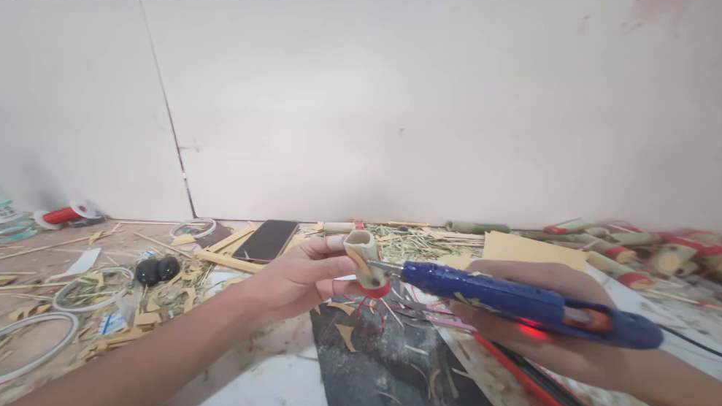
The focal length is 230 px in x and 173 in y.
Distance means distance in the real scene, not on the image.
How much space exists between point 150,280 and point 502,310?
407 millimetres

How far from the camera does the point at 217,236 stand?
1.337ft

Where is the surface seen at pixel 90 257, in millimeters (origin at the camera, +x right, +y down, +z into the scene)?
(-454, 123, 307)

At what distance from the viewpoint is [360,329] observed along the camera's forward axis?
0.878ft

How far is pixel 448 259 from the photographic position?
16.63 inches

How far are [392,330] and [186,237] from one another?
15.71 inches

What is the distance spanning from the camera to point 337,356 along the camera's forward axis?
23.5cm

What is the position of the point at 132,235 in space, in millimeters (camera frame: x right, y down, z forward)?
(-456, 87, 382)

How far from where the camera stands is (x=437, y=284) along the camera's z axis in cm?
14.3

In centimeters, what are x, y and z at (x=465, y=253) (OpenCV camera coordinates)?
(17.9, 11.9, 45.1)

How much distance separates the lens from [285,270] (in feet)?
0.592

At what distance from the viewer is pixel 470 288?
0.138 metres

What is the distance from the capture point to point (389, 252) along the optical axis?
0.417 metres

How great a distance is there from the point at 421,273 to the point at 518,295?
0.045m

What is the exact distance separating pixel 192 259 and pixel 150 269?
58 millimetres

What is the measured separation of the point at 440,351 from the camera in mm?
262

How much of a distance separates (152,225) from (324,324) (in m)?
0.450
